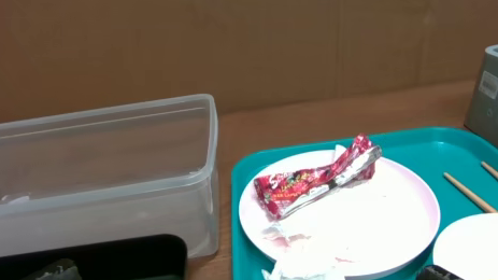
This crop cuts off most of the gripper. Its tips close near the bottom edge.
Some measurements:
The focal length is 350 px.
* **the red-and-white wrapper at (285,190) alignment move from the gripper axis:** Right 3.7 cm and down 11.3 cm
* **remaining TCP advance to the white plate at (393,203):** 22.1 cm
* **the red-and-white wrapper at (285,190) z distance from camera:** 35.1 cm
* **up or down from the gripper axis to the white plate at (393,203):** Down
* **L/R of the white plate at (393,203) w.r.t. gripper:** Right
